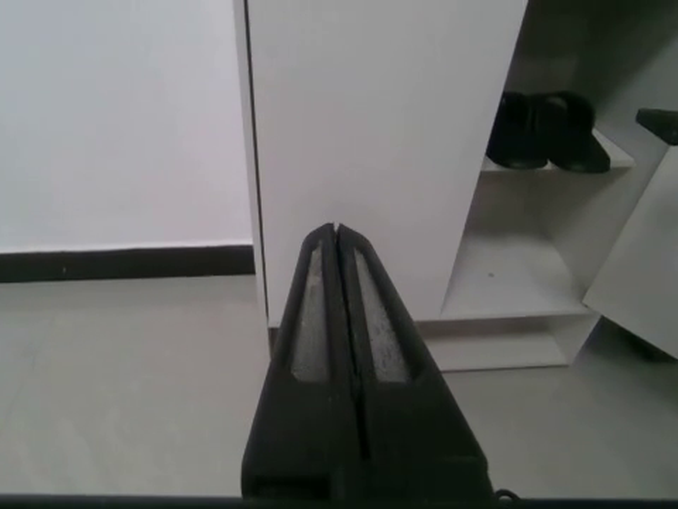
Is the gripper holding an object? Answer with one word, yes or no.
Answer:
No
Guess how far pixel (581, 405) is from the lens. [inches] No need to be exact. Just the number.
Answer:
24
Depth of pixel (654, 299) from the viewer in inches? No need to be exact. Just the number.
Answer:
20
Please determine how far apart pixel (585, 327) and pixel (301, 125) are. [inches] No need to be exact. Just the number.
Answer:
18
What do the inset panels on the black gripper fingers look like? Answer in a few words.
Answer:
Grey and speckled
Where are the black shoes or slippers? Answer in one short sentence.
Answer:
They are on a shelf inside the white cabinet.
